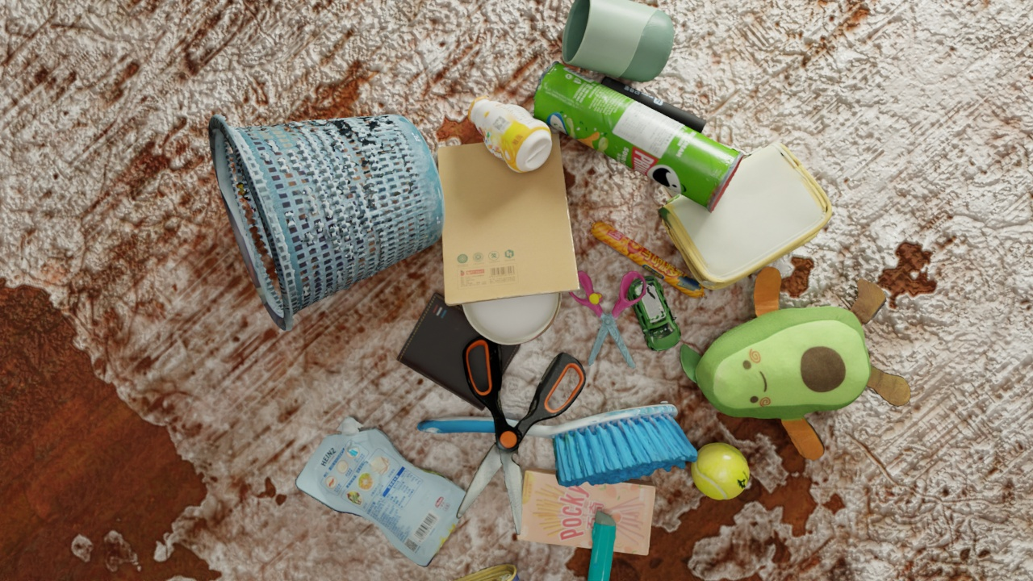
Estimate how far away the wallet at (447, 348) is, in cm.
88.8
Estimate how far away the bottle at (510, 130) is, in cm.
84.7
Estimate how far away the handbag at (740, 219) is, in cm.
86.0
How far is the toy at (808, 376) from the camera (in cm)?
84.0
